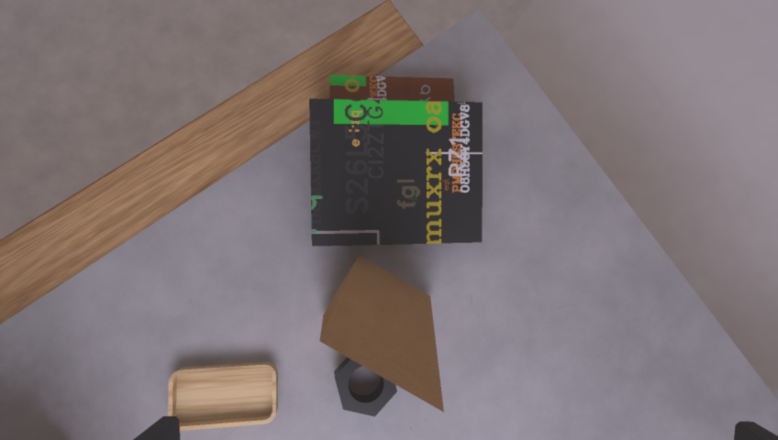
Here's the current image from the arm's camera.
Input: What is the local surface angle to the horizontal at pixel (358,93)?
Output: 0 deg
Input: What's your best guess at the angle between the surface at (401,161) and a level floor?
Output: 10 deg
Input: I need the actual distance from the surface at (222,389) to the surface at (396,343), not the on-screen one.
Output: 15.1 cm
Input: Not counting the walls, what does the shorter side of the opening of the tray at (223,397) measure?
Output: 3.4 cm
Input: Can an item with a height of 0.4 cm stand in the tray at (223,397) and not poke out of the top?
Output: yes
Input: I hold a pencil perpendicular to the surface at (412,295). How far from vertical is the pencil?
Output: 70 deg
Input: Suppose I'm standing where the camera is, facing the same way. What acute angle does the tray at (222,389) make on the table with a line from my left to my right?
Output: 2 deg
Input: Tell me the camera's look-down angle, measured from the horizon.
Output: 80 deg
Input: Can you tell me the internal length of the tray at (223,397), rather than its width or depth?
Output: 6.4 cm
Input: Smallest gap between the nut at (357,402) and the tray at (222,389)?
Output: 4.0 cm
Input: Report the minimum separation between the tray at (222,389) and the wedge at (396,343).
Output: 4.8 cm
